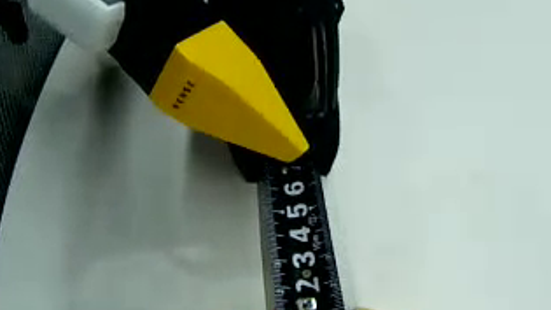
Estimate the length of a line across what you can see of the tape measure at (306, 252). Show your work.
Actual size ≈ 2.5 cm
Edge pixels: (264, 260), (333, 248)
Size in pixels = sqrt((333 - 264)^2 + (260 - 248)^2) = 70 px
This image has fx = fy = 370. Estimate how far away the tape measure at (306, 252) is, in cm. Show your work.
Depth = focal length * actual size / size in pixels = 370 * 2.5 / 70 = 13.2 cm
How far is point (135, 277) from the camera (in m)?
0.134
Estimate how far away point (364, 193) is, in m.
0.152
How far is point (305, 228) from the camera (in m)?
0.132
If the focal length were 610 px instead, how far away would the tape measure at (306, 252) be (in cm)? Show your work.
Depth = focal length * actual size / size in pixels = 610 * 2.5 / 70 = 21.8 cm
